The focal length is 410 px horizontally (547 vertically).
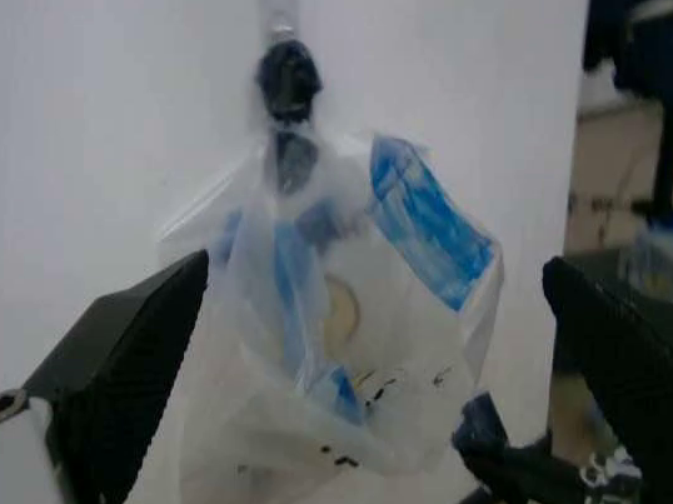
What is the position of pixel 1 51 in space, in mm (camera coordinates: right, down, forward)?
(-247, -111, 303)

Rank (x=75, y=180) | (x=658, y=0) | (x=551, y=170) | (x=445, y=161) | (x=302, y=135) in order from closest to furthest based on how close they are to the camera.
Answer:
(x=75, y=180), (x=302, y=135), (x=445, y=161), (x=551, y=170), (x=658, y=0)

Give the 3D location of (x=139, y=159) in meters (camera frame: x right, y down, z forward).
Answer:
(-0.171, -0.060, 0.356)

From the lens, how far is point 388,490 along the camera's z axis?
1.933 ft

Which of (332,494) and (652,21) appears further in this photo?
(652,21)

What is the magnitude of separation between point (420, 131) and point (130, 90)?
31.4 cm

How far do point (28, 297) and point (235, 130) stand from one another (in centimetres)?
20.3

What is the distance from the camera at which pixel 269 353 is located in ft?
1.373

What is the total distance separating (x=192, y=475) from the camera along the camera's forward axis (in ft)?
1.394

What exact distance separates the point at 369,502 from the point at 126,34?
20.31 inches

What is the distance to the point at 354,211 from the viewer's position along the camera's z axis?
449 millimetres

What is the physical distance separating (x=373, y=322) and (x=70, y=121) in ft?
1.088

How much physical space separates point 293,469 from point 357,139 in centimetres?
30.0

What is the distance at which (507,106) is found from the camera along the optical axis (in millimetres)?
558

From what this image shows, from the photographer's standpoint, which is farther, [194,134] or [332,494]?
[332,494]

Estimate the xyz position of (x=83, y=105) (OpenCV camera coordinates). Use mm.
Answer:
(-205, -89, 331)

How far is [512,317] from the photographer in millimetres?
653

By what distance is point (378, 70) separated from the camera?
450 mm

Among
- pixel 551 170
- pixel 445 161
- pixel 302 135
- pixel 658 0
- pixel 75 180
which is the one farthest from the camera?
pixel 658 0

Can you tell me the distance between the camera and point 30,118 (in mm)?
317

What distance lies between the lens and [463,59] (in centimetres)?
50.5

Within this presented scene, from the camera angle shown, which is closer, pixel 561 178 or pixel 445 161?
pixel 445 161

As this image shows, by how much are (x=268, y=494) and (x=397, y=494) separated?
0.219 metres
